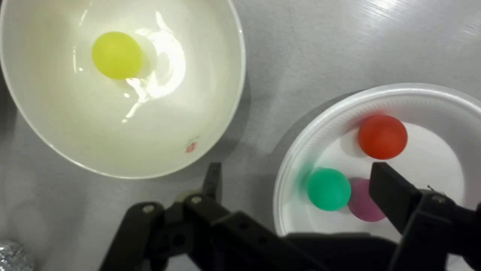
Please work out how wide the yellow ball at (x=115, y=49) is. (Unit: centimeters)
3.9 centimeters

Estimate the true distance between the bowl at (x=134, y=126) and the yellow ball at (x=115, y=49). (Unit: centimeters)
6.9 centimeters

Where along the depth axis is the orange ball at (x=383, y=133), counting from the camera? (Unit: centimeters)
23.3 centimeters

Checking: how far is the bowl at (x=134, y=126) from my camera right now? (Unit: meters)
0.257 meters

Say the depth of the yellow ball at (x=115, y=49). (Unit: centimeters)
22.7 centimeters

